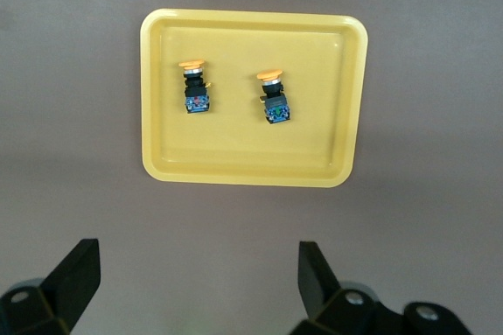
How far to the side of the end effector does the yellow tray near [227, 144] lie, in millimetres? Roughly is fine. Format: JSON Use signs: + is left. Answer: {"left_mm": -19}
